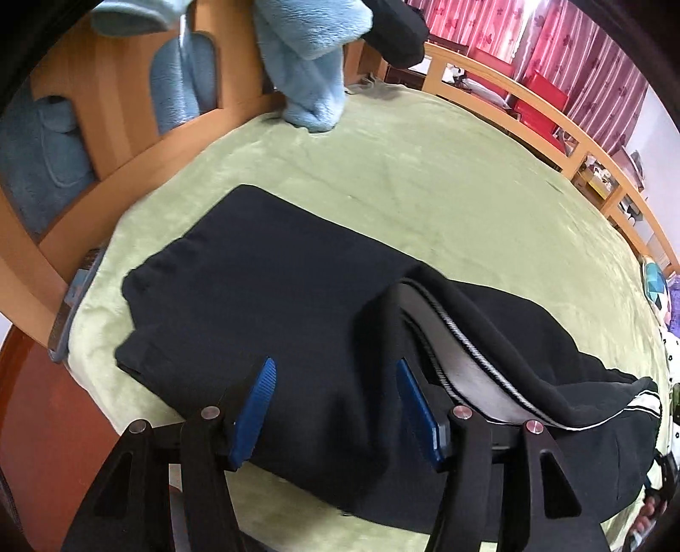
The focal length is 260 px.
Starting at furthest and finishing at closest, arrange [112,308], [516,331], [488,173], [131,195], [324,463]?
[488,173]
[131,195]
[516,331]
[112,308]
[324,463]

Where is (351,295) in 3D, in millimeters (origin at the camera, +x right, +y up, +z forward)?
(14, 0, 236)

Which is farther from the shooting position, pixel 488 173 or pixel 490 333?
pixel 488 173

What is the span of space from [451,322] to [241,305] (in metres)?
0.17

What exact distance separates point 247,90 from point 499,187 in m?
0.56

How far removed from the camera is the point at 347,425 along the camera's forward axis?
0.17 m

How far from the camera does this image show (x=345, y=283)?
0.24 metres

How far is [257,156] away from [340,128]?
0.22 metres

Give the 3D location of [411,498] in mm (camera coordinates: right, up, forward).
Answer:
(56, -150, 144)

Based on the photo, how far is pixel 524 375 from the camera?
0.493ft

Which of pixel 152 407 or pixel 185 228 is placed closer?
pixel 152 407

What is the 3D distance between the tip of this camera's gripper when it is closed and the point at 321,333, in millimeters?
84

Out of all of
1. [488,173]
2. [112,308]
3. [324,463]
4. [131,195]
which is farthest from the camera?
[488,173]

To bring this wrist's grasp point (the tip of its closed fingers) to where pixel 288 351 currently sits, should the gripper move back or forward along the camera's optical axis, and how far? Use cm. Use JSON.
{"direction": "forward", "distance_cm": 7.1}

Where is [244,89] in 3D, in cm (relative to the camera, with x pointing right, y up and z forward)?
(-17.4, 39.4, 36.1)

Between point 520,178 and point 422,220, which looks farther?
point 520,178

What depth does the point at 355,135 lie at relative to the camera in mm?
460

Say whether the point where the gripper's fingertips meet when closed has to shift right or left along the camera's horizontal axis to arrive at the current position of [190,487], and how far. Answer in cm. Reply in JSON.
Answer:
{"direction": "left", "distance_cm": 3.4}

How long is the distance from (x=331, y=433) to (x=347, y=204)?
27.2 centimetres

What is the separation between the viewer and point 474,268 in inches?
12.13

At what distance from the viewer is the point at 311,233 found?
0.869ft

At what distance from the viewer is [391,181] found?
381 mm

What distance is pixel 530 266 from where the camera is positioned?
33.9 cm

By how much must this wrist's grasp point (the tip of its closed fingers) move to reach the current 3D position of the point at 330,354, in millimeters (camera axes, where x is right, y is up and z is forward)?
(-4, -12, 75)

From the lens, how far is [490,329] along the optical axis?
16.4 cm

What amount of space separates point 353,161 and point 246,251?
265 mm
